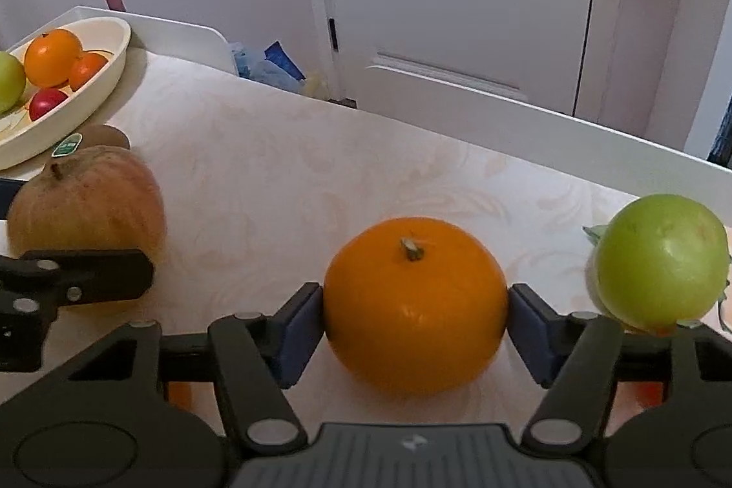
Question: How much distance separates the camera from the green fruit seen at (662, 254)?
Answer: Looks like 14.6 centimeters.

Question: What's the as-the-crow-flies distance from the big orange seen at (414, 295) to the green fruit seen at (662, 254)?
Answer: 8.9 centimeters or so.

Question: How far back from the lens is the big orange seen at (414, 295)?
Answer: Roughly 11.8 centimeters from the viewpoint.

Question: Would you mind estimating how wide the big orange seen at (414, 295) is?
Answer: Looks like 4.9 centimeters.

